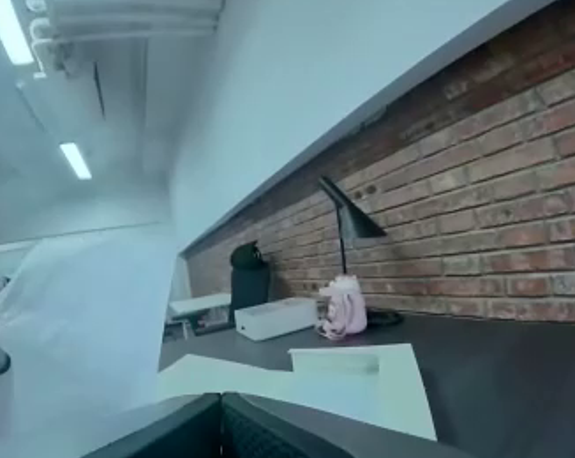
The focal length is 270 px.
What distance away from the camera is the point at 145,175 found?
4.263m

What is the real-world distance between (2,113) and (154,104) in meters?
1.881

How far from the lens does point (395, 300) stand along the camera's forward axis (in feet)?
3.016

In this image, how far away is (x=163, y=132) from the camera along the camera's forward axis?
3.328 metres

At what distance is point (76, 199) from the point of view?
12.053ft

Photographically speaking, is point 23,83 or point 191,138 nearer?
point 23,83

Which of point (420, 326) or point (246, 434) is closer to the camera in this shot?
point (246, 434)

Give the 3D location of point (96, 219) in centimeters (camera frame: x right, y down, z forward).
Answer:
(-318.3, -23.7, 377.9)

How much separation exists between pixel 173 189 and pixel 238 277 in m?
2.670

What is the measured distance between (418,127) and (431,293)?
507 mm

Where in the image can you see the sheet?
(82, 310)

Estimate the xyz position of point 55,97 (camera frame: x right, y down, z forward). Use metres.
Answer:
(-1.983, -1.270, 1.736)

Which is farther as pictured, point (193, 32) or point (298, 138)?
point (193, 32)

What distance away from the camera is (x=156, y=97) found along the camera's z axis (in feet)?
8.626

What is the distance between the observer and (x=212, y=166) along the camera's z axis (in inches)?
82.89

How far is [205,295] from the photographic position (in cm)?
339.2

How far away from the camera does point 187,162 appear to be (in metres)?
2.845

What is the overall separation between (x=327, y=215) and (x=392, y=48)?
2.308 feet
